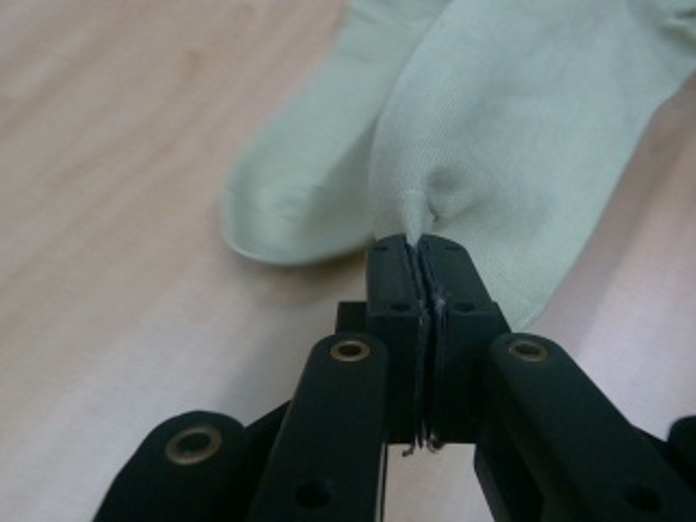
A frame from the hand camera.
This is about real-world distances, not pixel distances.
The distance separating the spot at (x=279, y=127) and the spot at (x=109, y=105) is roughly 8.7 centimeters.
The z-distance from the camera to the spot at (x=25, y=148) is 23.1 centimeters.
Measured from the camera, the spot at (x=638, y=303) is 18.6 centimeters away.
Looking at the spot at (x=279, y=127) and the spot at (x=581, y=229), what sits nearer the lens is the spot at (x=581, y=229).
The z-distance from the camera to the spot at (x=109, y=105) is 24.0 centimeters.
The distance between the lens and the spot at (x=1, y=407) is 18.3 centimeters.
